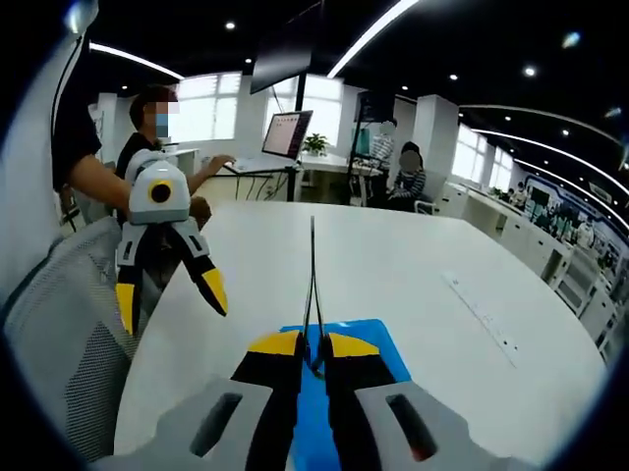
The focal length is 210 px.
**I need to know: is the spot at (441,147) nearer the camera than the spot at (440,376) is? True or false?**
false

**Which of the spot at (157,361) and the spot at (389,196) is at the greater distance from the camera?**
the spot at (389,196)

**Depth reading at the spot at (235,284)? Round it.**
33 cm

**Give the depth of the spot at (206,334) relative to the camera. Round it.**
23 cm

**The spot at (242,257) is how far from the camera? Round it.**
40 cm

